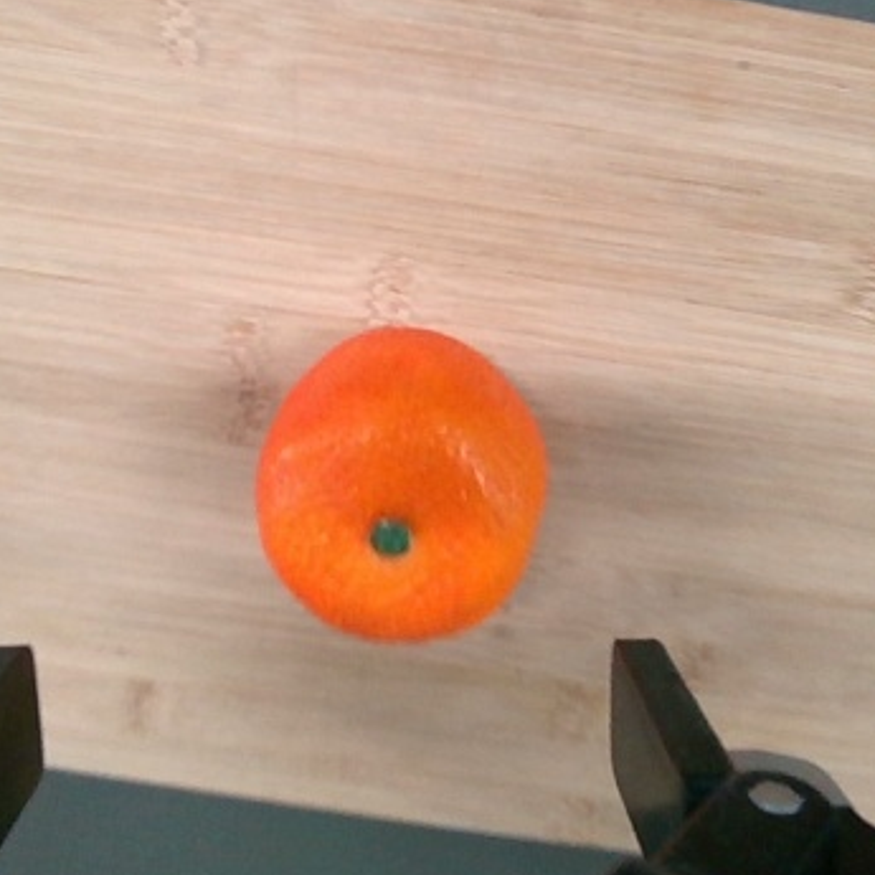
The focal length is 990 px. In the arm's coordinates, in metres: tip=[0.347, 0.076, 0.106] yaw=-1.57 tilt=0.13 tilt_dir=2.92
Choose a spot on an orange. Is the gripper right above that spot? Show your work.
Orange: at (401, 462)
Spot straight below the gripper: (347, 583)
Error right in the picture ≈ 0.012 m
Error up in the picture ≈ 0.026 m
Picture right, in the arm's axes = (cos(yaw), sin(yaw)) = (cos(-1.57), sin(-1.57)) = (0.001, -1.000)
Picture up, in the arm's axes = (-sin(yaw), cos(yaw)) = (1.000, 0.001)
Move = error right × picture right + error up × picture up = 0.012 × (0.001, -1.000) + 0.026 × (1.000, 0.001) = (0.026, -0.012) m
New position = tip + move = (0.347, 0.076) + (0.026, -0.012) = (0.373, 0.064) m
Length of the move = √(0.026² + (-0.012)²) = 0.029 m
Lined up (within 0.02 m)? 0.029 ≥ 0.02, so no
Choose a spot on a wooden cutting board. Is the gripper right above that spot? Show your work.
Wooden cutting board: at (784, 259)
Spot straight below the gripper: (347, 583)
Error right in the picture ≈ 0.108 m
Error up in the picture ≈ 0.060 m
Picture right, in the arm's axes = (cos(yaw), sin(yaw)) = (cos(-1.57), sin(-1.57)) = (0.001, -1.000)
Picture up, in the arm's axes = (-sin(yaw), cos(yaw)) = (1.000, 0.001)
Move = error right × picture right + error up × picture up = 0.108 × (0.001, -1.000) + 0.060 × (1.000, 0.001) = (0.060, -0.108) m
New position = tip + move = (0.347, 0.076) + (0.060, -0.108) = (0.407, -0.032) m
Length of the move = √(0.060² + (-0.108)²) = 0.124 m
Lined up (within 0.02 m)? 0.124 ≥ 0.02, so no
